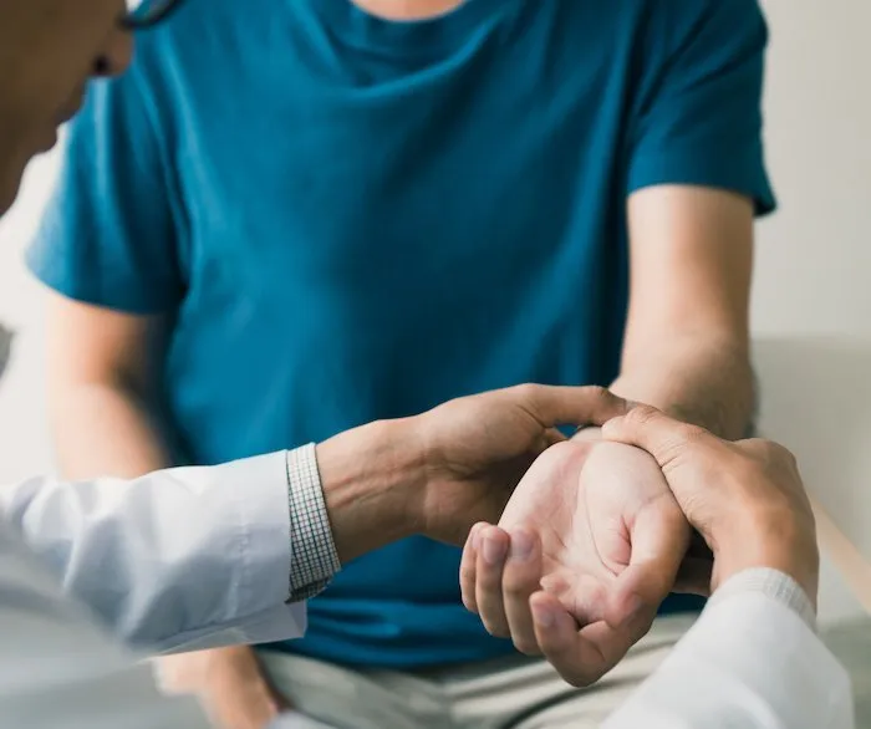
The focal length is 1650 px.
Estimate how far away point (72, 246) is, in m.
1.173
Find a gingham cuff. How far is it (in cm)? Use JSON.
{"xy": [309, 528], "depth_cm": 103.6}
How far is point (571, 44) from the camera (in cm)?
115.2
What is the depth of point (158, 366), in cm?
123.5
